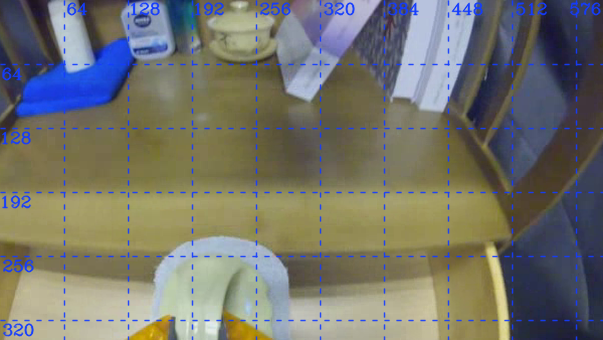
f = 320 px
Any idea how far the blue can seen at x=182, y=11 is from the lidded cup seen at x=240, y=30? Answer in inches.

3.6

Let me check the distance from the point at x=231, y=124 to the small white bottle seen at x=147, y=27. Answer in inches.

8.2

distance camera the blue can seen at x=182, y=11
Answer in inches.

13.8

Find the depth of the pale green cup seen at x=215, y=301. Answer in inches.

4.9

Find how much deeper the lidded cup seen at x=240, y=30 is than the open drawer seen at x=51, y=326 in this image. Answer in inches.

4.5

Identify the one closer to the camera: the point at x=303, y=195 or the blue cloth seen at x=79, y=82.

point at x=303, y=195

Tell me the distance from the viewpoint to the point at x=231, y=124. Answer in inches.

11.8

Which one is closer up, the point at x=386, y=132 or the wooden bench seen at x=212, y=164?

wooden bench seen at x=212, y=164

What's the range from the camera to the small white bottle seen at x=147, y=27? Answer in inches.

13.6

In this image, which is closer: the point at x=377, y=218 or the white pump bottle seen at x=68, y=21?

point at x=377, y=218

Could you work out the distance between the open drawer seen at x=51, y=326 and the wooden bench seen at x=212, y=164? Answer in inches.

10.6

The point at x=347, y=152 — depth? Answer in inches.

11.3

